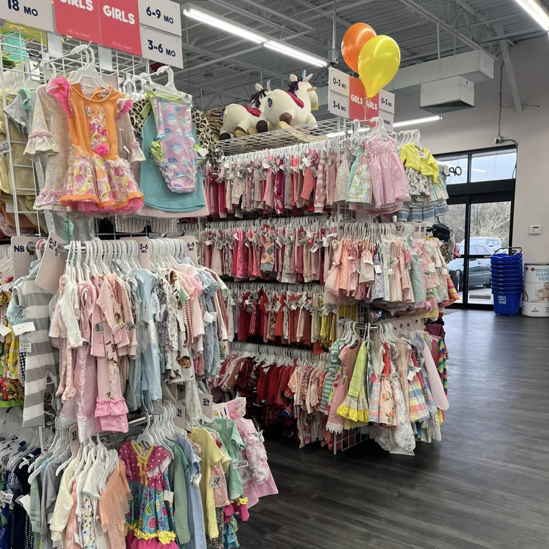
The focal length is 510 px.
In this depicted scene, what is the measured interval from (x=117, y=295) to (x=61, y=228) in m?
0.44

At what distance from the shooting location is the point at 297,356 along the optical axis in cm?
443

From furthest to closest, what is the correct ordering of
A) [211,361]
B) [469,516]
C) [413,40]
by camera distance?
[413,40] > [469,516] > [211,361]

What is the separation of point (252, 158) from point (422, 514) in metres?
3.07

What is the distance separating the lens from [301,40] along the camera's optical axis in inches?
404

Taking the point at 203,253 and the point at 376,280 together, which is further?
the point at 203,253

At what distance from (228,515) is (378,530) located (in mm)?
985

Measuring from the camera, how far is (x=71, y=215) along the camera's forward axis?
85.6 inches

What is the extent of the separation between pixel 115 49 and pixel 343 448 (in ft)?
10.8

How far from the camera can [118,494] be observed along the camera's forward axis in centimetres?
209

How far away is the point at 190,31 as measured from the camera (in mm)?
9555

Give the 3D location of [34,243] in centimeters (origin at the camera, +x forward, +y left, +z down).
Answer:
(227, 106, -14)

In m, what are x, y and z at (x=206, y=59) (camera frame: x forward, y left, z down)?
(11.25, 1.50, -4.74)

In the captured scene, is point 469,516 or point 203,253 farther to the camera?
point 203,253

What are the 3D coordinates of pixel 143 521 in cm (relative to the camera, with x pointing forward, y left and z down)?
(217, 56, 105)

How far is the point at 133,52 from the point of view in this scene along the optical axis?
7.84 ft

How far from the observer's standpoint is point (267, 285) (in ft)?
15.1

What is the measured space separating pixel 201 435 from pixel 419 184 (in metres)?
2.75

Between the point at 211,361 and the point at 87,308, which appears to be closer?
the point at 87,308

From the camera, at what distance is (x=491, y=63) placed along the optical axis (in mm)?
9430

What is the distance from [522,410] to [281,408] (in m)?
2.35

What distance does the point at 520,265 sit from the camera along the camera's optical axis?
10477 millimetres

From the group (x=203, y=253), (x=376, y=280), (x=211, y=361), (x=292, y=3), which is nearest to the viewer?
(x=211, y=361)
